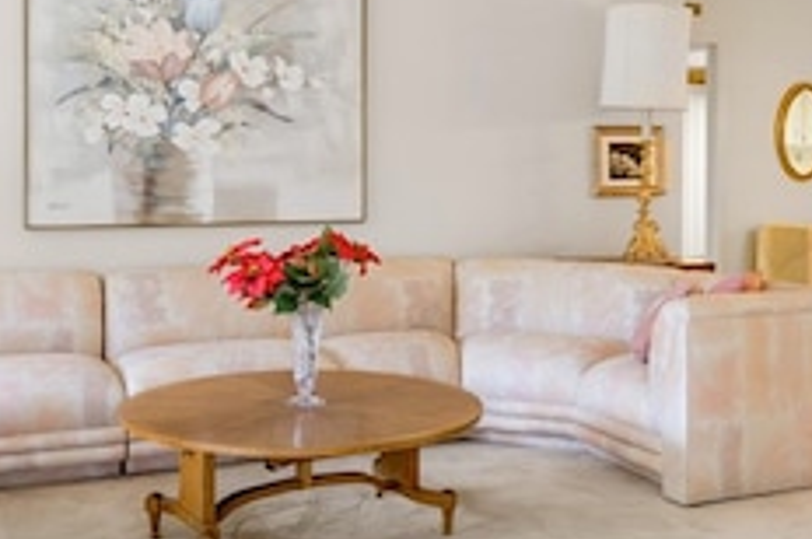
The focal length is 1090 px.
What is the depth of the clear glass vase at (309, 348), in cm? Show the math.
Opposite edges: (311, 303), (300, 407)
Actual size ≈ 33.2 cm
Size in pixels = √((311 − 300)² + (407 − 303)²) = 105 px
Depth = focal length × actual size ÷ size in pixels = 1090 × 33.2 ÷ 105 = 344.6 cm
